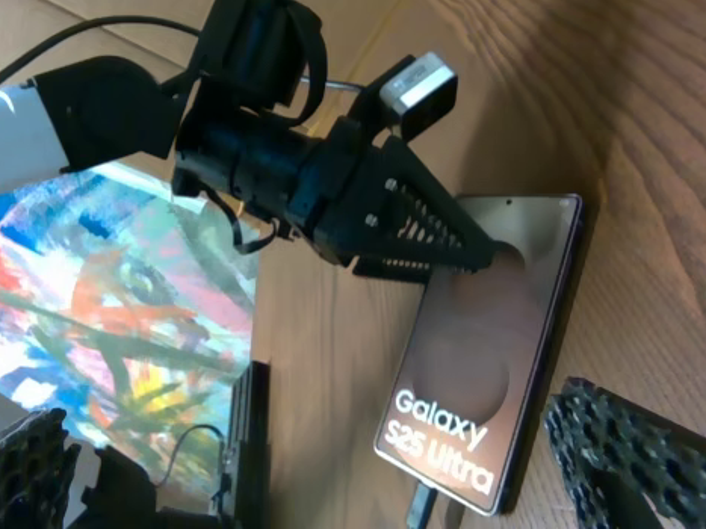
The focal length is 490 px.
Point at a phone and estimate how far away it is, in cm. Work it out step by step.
Location: (461, 408)
Endpoints: (437, 489), (535, 196)
Span in the image = √((535 - 437)² + (489 - 196)²) = 309 px
True span ≈ 16.3 cm
Depth = focal length × true span / span in the image = 490 × 16.3 / 309 = 25.8 cm
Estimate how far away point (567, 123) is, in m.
0.281
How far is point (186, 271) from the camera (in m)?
0.991
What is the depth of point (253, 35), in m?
0.287
